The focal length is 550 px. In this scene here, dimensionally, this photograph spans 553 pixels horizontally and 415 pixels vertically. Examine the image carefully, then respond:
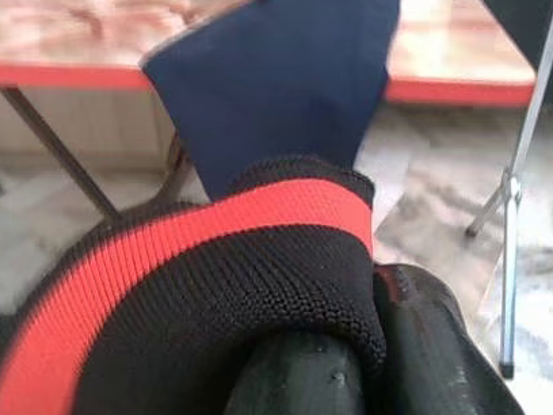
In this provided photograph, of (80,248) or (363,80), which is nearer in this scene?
(80,248)

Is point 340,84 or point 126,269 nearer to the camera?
point 126,269

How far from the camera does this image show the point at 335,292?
68 mm

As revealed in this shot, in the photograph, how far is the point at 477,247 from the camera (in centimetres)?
135.5

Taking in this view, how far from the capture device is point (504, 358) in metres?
1.035

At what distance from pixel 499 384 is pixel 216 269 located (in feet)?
0.125

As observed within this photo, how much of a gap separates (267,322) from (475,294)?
125.4cm

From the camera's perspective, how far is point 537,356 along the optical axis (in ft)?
3.543

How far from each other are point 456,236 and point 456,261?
9.4 cm

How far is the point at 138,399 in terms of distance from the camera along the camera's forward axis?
2.83 inches

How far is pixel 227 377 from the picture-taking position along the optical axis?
7.0 cm

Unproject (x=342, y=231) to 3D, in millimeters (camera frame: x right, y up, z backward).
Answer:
(9, -3, -78)

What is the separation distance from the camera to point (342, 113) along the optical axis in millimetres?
371

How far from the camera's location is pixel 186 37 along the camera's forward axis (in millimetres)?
412

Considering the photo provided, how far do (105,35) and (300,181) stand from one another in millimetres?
426

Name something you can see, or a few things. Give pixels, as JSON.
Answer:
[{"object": "red band", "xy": [124, 273]}]

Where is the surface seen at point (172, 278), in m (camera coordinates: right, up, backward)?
(-0.013, -0.009, -0.072)

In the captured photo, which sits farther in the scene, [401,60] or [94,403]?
[401,60]
